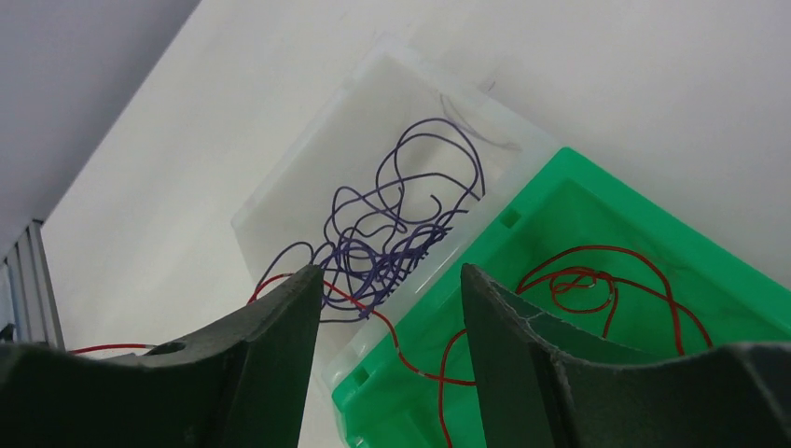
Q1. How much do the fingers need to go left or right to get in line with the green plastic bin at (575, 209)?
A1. Right: 7.4cm.

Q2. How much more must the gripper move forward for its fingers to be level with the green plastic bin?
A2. 2.5cm.

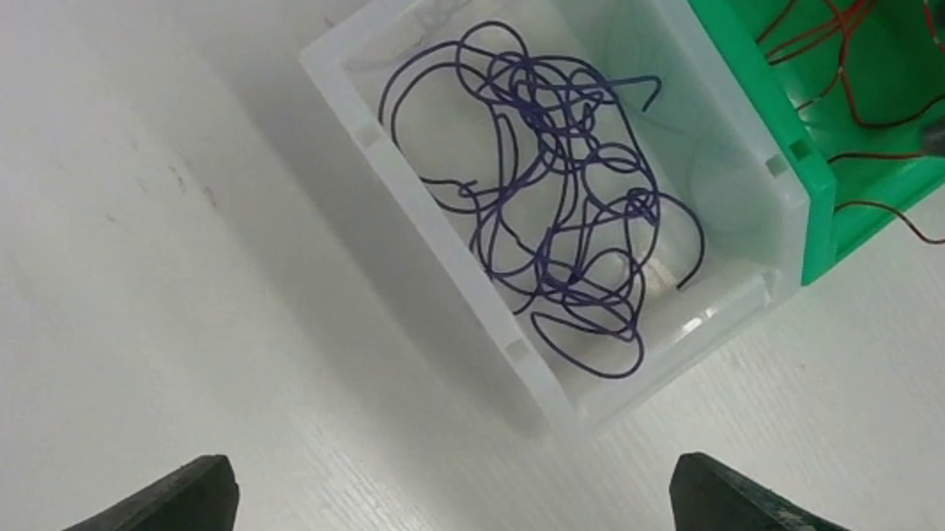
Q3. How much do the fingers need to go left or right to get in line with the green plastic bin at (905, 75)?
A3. Right: 20.2cm.

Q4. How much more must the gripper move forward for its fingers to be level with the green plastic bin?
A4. 23.6cm.

